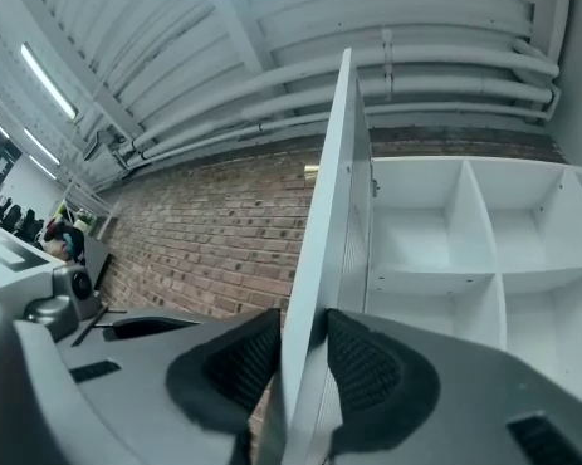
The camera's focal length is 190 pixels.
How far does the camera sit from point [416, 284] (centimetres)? 38.4 centimetres
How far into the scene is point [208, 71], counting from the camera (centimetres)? 114.2 centimetres
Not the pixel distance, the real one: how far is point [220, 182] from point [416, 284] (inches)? 48.6 inches
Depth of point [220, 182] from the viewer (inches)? 48.5 inches
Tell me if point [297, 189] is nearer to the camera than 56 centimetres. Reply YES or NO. NO
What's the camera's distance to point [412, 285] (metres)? 0.397 metres
